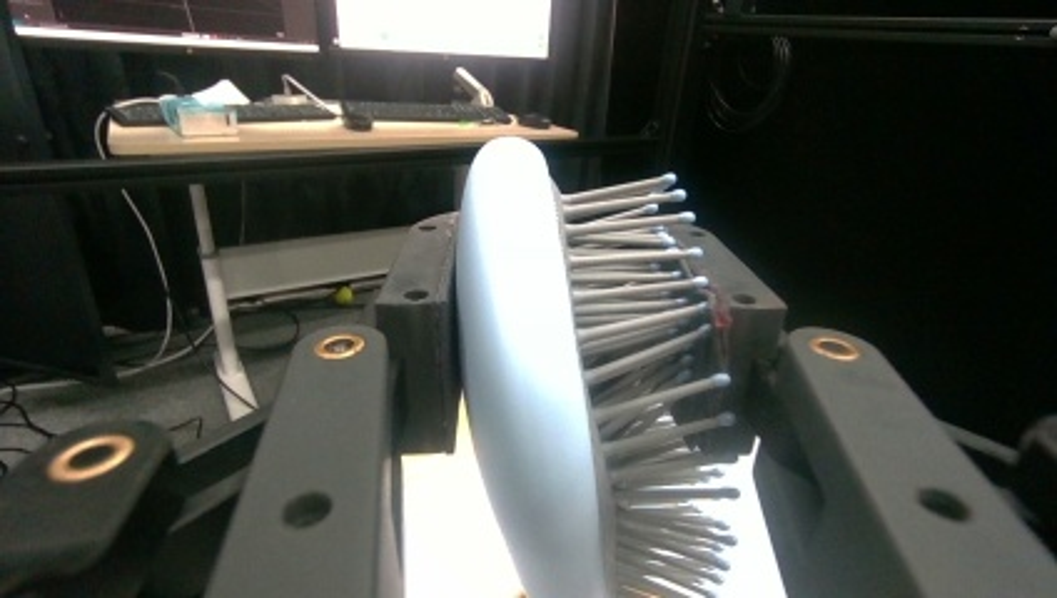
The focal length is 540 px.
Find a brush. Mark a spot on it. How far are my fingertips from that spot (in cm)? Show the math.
Where the fingertips would meet: at (553, 276), depth ~ 10.8 cm
Brush: at (599, 340), depth ~ 9.5 cm
Ahead = object depth - fingertip depth = 9.5 - 10.8 = -1.3 cm
Right of the fingertips ~ 0.8 cm
Down from the fingertips ~ 1.2 cm
Distance = sqrt(ahead**2 + right**2 + down**2) = sqrt((-1.3)**2 + 0.8**2 + 1.2**2) = 1.9 cm
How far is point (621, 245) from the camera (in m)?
0.12
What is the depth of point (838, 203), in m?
1.18
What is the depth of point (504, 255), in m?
0.09
